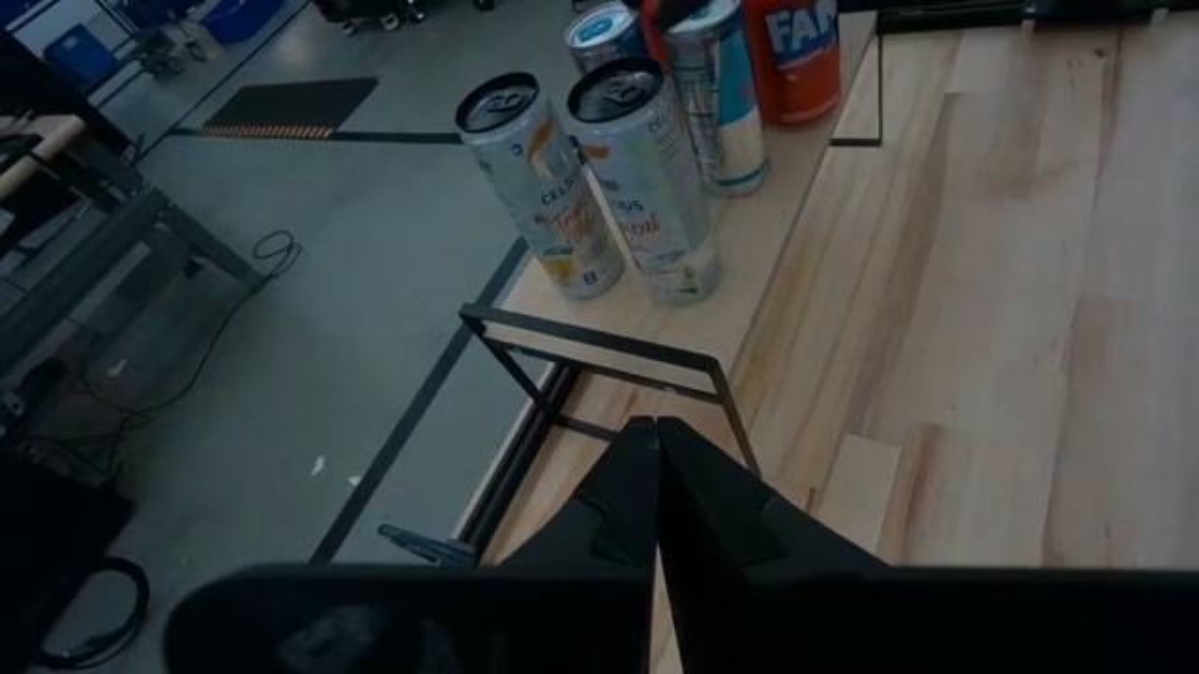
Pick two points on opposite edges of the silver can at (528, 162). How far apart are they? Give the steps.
Physical size ≈ 15.7 cm
Endpoints: (485, 82), (597, 292)
Size in pixels = √((597 − 485)² + (292 − 82)²) = 238 px
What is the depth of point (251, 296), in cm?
248.2
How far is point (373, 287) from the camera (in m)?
2.225
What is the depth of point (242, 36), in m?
4.460
